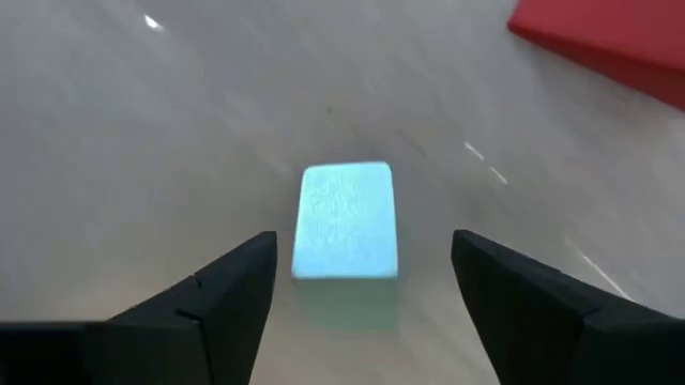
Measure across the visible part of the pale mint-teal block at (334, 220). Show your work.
Real span ~ 3.2 cm
Endpoints: (297, 220), (395, 220)
Apparent span = 395 - 297 = 98 px
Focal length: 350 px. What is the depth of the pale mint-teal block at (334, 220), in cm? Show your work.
Distance = focal length * real span / apparent span = 350 * 3.2 / 98 = 11.4 cm
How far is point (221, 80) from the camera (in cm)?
12.8
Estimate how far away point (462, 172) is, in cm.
12.2
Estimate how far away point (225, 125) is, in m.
0.129
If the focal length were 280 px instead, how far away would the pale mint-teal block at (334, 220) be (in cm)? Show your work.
Distance = focal length * real span / apparent span = 280 * 3.2 / 98 = 9.1 cm
